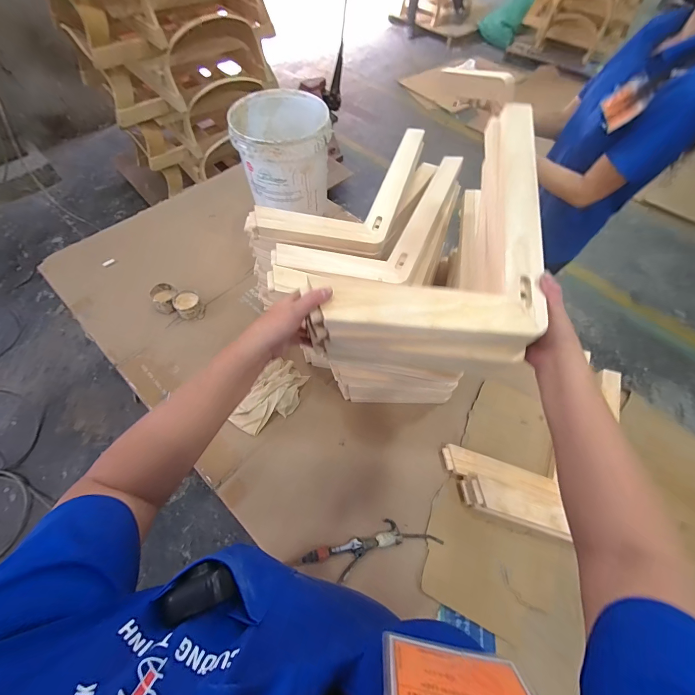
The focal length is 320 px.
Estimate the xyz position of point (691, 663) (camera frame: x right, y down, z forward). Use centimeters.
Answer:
(22.6, 20.9, 21.1)

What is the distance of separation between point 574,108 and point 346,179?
65.26 inches

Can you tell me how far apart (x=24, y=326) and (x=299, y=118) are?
2.018 m

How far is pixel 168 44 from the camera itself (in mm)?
1275

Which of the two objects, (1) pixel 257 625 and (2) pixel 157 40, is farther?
(2) pixel 157 40

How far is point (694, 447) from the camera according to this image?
0.857 meters

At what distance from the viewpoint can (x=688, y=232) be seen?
6.532 ft

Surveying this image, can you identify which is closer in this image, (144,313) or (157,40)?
(144,313)

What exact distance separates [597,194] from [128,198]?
2499 mm

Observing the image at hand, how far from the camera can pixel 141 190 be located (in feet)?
6.680

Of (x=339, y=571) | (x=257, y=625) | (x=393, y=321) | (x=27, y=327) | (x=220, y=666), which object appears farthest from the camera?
(x=27, y=327)

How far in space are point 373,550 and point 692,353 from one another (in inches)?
82.83

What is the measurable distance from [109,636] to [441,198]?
2.688ft

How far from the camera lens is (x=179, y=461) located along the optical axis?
36.0 cm

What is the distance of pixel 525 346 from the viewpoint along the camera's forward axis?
43.6 centimetres

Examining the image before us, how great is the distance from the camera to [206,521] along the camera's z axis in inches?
52.97

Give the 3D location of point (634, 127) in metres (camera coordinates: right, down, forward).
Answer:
(0.634, -0.486, 0.714)

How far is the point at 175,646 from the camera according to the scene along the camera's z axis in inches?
7.73

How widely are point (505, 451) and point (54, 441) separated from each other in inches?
79.50

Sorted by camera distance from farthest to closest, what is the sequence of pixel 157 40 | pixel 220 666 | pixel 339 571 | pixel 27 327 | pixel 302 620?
1. pixel 27 327
2. pixel 157 40
3. pixel 339 571
4. pixel 302 620
5. pixel 220 666

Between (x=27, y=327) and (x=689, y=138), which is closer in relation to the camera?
(x=689, y=138)

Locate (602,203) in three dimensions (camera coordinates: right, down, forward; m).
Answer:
(0.703, -0.396, 0.889)

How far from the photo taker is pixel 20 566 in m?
0.223
